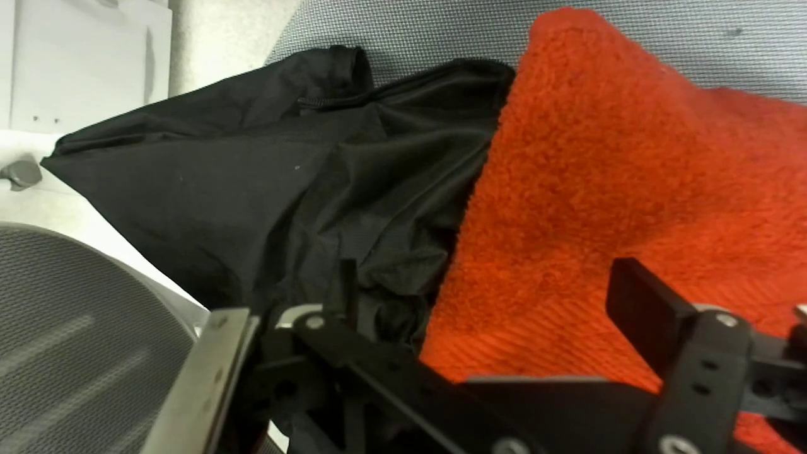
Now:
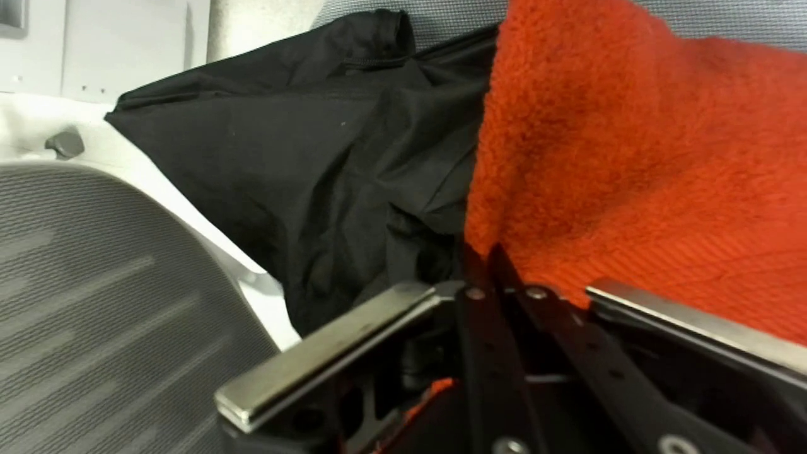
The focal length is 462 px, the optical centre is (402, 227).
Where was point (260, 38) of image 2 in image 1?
[225, 62]
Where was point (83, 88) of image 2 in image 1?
[35, 119]
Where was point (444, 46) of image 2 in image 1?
[402, 84]
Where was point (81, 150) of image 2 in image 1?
[38, 179]
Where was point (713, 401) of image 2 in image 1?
out of view
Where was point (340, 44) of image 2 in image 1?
[294, 81]
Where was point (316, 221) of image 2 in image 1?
[271, 270]
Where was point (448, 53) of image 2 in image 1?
[406, 92]
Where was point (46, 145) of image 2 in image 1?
[0, 175]
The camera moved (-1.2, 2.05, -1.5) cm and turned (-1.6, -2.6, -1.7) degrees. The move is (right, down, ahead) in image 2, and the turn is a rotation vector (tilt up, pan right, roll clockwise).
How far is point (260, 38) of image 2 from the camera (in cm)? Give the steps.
Same point in image 1: (225, 62)
Lens distortion: small
Corrected for the turn = (225, 62) rotated by (1.6, 2.6, 1.7) degrees = (252, 45)
Shift in x = 252 - 260 = -8 px, too small to triangulate
Depth ≈ 96.6 cm
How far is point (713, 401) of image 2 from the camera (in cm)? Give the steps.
Same point in image 1: out of view, so can't triangulate
Depth ≈ 10.2 cm
